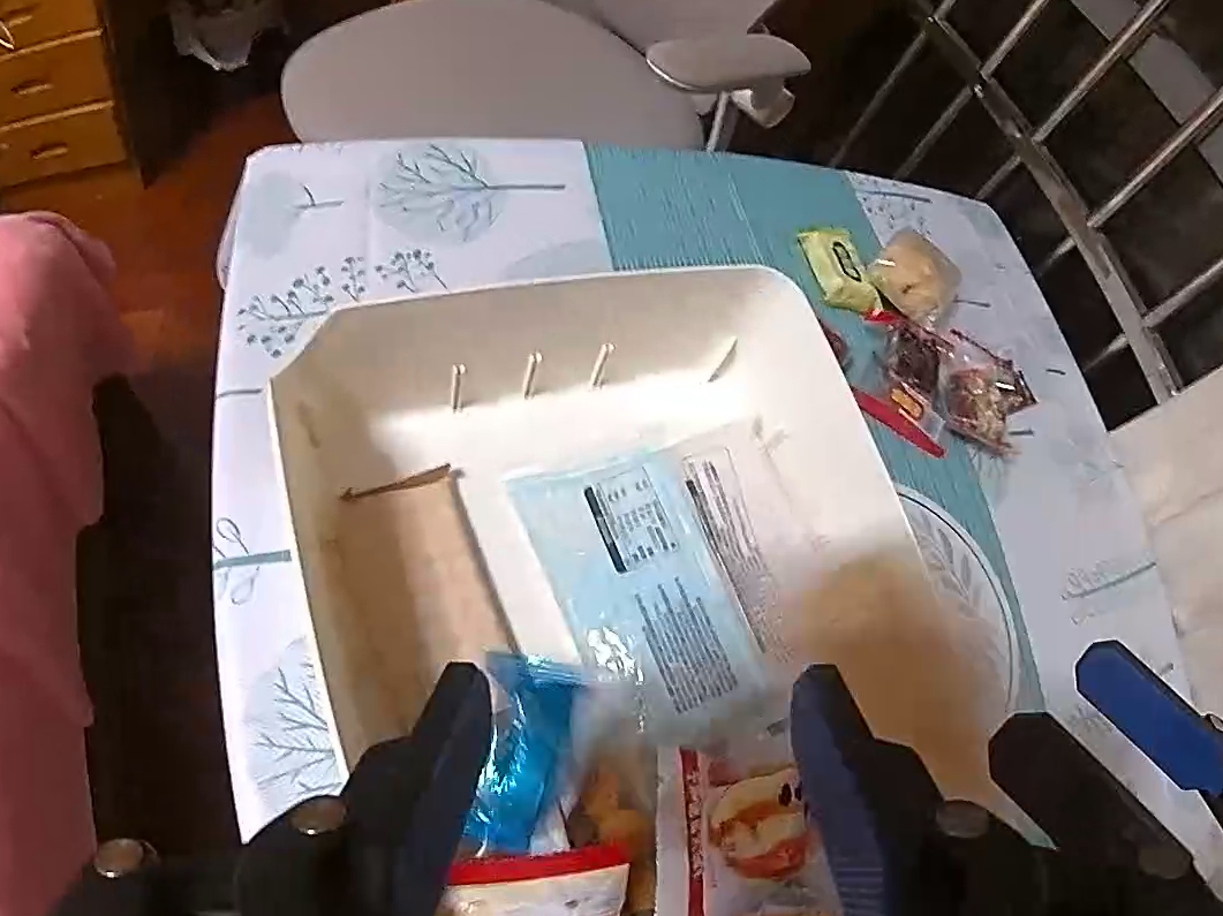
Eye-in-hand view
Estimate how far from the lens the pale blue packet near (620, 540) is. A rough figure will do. roughly 32 cm
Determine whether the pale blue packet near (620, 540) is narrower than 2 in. no
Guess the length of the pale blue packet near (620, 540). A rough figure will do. roughly 13 cm
